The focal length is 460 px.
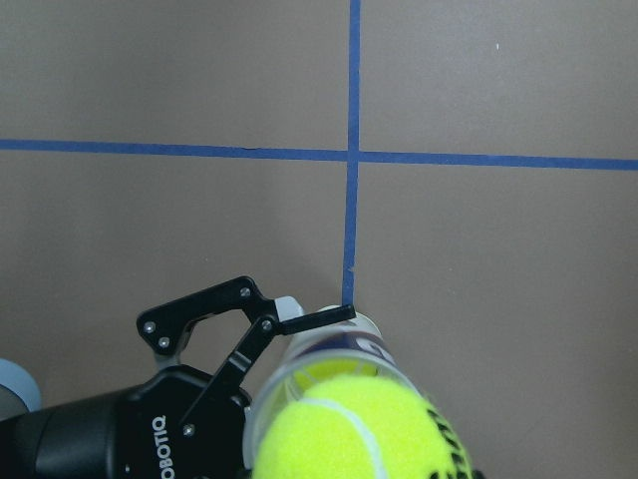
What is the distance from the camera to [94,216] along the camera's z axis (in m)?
0.42

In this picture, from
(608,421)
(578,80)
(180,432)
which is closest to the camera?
(180,432)

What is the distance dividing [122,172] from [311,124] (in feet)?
0.59

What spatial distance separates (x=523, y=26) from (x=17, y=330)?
0.54 meters

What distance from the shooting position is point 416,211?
414 mm

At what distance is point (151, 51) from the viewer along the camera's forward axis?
1.438 ft

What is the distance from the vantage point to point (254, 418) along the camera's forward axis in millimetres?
197

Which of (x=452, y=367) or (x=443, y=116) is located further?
(x=443, y=116)

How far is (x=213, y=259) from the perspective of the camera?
0.41 m

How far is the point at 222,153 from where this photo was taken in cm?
42.5

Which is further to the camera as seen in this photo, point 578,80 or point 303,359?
point 578,80

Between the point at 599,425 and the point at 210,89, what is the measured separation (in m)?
0.46

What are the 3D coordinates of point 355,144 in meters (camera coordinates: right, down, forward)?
(0.033, -0.086, 0.423)

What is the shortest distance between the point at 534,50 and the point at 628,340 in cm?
27.4

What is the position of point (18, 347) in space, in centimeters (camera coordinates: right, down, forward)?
(-26.8, 9.8, 40.9)

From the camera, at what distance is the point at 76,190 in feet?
1.39

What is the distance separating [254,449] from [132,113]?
1.148 feet

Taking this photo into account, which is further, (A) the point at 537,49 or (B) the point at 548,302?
(A) the point at 537,49

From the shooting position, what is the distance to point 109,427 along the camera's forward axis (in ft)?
0.60

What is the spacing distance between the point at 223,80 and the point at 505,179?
0.28 meters

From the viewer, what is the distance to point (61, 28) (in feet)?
1.46

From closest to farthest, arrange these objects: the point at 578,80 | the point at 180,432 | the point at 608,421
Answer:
the point at 180,432 < the point at 608,421 < the point at 578,80

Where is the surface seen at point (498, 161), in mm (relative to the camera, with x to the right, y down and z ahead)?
(163, -70, 418)
